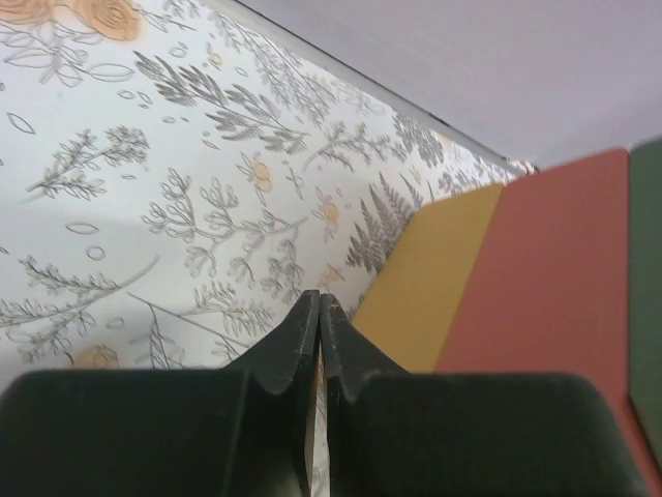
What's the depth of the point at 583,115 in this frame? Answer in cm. Maybe 47.3 centimetres.
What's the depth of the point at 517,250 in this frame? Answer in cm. Maybe 20.7 centimetres.
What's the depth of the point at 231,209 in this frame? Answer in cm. Maybe 21.8 centimetres.
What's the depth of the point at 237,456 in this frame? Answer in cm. Maybe 3.3 centimetres.
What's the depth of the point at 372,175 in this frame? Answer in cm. Maybe 31.4 centimetres.
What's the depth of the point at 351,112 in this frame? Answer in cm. Maybe 30.9 centimetres.
